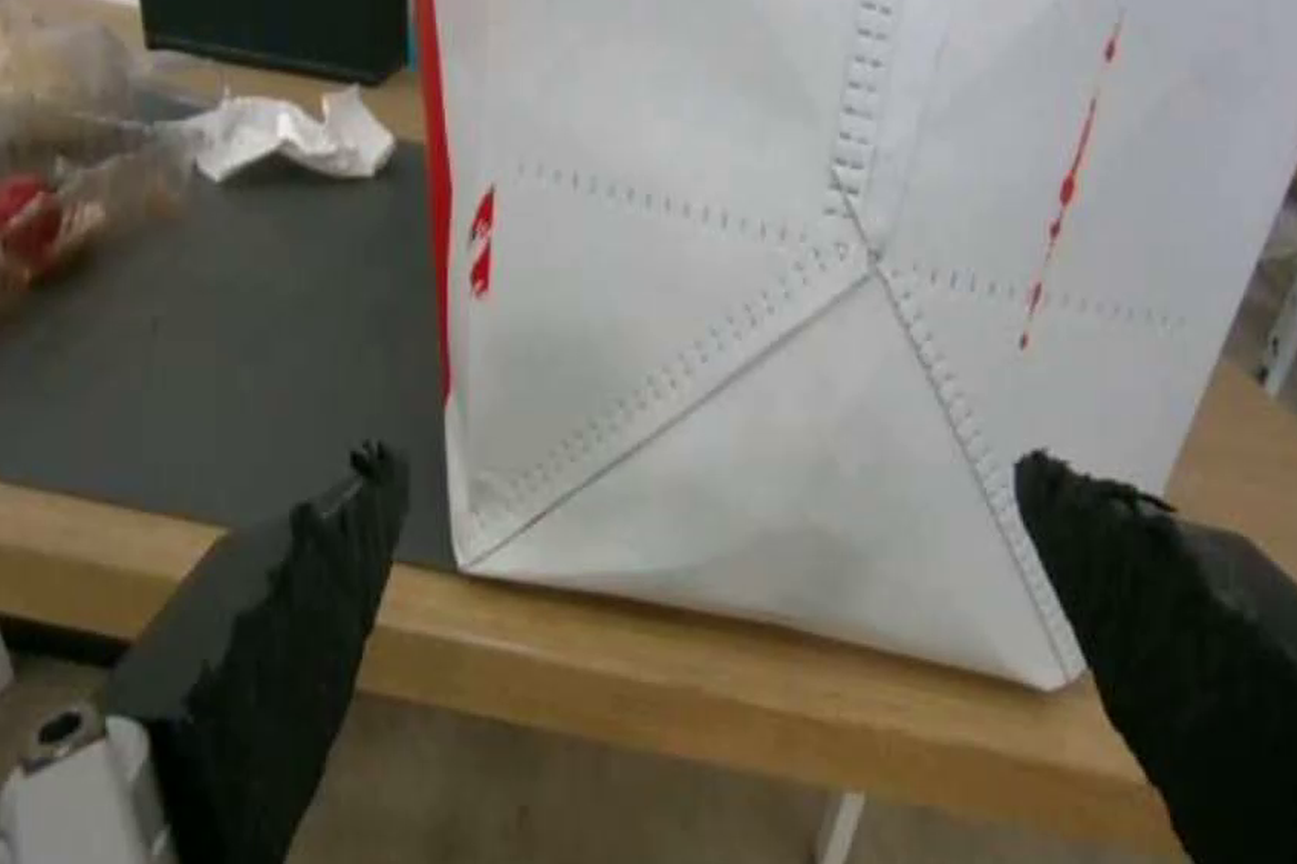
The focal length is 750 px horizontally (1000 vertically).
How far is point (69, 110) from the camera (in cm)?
43.5
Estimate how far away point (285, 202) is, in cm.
45.9
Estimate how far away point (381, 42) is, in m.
0.714
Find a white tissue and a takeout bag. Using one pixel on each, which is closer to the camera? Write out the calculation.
White tissue: pixel (347, 144), depth ≈ 50.0 cm
Takeout bag: pixel (826, 220), depth ≈ 18.9 cm
Depths: 18.9 < 50.0
Answer: takeout bag
